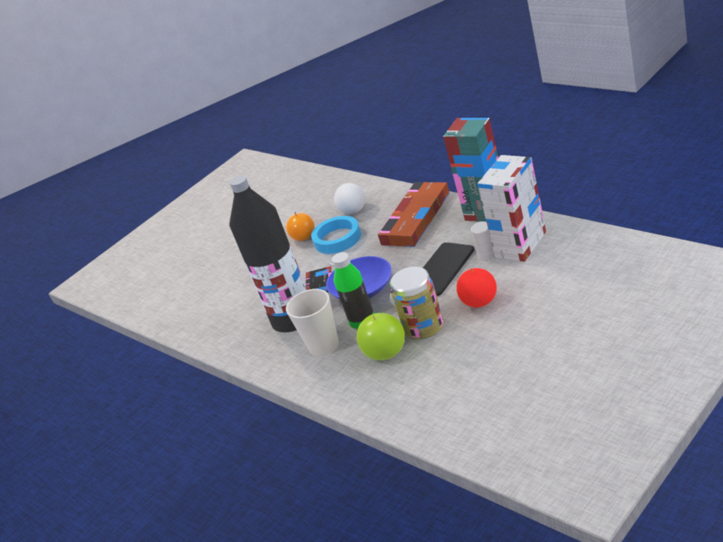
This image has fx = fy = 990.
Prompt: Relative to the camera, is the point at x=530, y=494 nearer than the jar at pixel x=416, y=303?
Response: yep

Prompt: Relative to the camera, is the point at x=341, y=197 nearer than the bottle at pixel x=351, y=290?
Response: nope

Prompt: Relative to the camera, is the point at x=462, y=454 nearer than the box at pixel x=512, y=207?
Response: yep

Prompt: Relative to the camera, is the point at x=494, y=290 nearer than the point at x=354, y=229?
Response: yep

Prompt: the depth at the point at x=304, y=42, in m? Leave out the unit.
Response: 4.5

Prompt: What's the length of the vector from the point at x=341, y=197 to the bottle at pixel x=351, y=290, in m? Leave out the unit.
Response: 0.4

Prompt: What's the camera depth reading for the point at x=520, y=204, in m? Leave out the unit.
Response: 1.8

